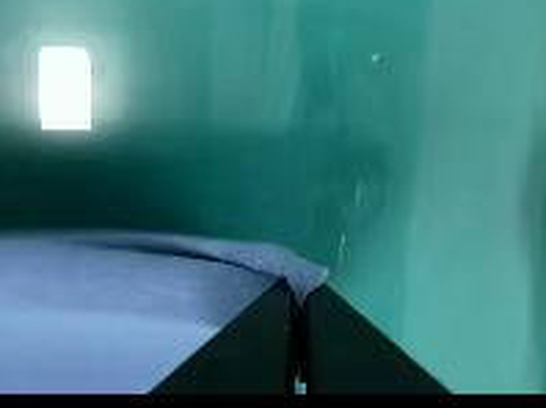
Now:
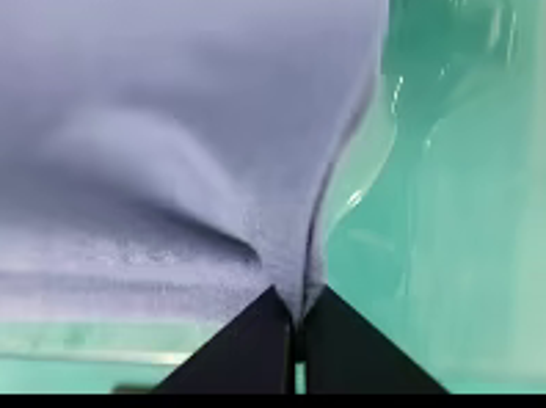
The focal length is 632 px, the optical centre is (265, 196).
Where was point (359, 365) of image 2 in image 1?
on the gripper
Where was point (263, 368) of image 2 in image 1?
on the gripper
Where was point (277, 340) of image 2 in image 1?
on the gripper
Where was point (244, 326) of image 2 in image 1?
on the gripper
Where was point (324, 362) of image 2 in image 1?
on the gripper
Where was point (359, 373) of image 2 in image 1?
on the gripper
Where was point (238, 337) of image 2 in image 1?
on the gripper
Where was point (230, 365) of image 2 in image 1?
on the gripper
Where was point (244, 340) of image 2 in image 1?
on the gripper
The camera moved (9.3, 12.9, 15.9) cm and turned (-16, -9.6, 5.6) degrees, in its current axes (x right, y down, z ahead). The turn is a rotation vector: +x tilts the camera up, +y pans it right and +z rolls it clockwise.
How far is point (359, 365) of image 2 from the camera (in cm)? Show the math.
Match in image 1: it moves with the camera, so can't triangulate
Estimated depth ~ 11.4 cm
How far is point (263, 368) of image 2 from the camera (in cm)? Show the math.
Match in image 1: it moves with the camera, so can't triangulate
Estimated depth ~ 11.2 cm
